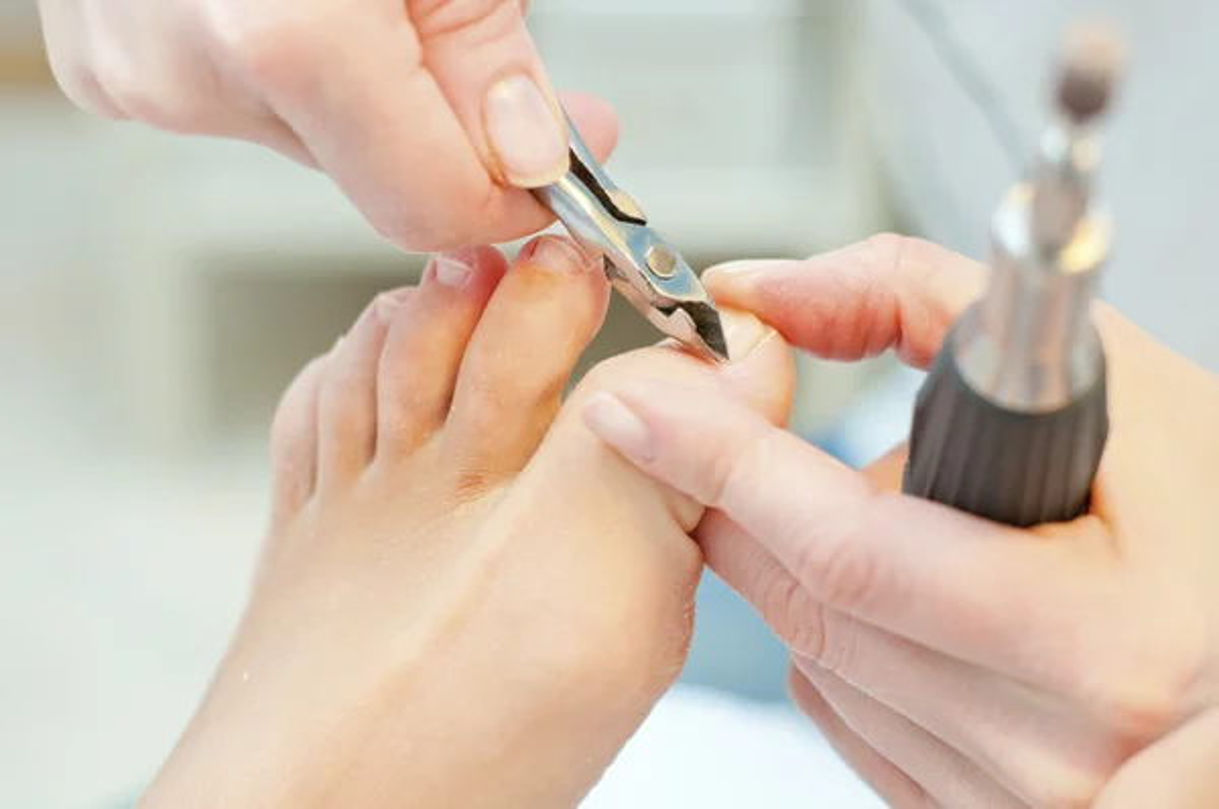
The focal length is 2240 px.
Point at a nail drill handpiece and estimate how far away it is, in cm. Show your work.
Pixel: (1031, 334)
Edges: (990, 517), (1096, 25)
Apparent size = √((1096 − 990)² + (517 − 25)²) = 503 px
Actual size ≈ 6.7 cm
Distance = focal length × actual size / apparent size = 2240 × 6.7 / 503 = 29.8 cm
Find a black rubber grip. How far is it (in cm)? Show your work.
Pixel: (1004, 452)
Edges: (911, 433), (1096, 468)
Apparent size = √((1096 − 911)² + (468 − 433)²) = 188 px
Actual size ≈ 2.7 cm
Distance = focal length × actual size / apparent size = 2240 × 2.7 / 188 = 32.2 cm
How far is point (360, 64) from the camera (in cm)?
36.9
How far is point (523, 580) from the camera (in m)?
0.417
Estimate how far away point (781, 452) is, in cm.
36.1
